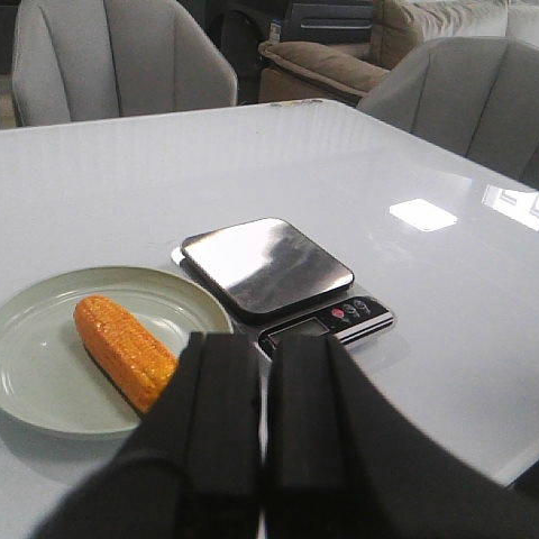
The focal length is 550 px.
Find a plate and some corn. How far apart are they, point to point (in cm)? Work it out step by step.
Plate: pixel (36, 371), depth: about 42.6 cm
Corn: pixel (138, 364), depth: about 39.6 cm
Difference in the image plane: about 8.6 cm
Depth difference = 42.6 - 39.6 = 3.0 cm
Total distance = sqrt(difference in the image plane^2 + depth difference^2) = sqrt(8.6^2 + 3.0^2) = 9.1 cm
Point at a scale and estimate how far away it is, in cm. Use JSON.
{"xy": [281, 285], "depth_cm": 51.5}
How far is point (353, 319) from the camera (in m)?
0.508
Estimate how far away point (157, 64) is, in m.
1.233
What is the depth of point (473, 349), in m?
0.529
